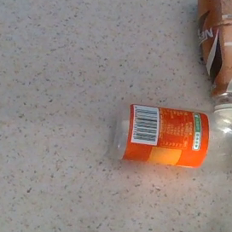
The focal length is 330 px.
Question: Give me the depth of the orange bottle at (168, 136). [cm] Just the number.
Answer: 30.8

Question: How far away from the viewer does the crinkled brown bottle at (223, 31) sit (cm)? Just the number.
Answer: 35.2

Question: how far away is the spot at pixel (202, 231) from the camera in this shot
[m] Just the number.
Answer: 0.335

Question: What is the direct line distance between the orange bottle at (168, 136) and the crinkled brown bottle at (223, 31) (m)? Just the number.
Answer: 0.135

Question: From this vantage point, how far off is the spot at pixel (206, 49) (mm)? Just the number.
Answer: 364

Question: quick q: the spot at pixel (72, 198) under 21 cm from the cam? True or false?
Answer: False.

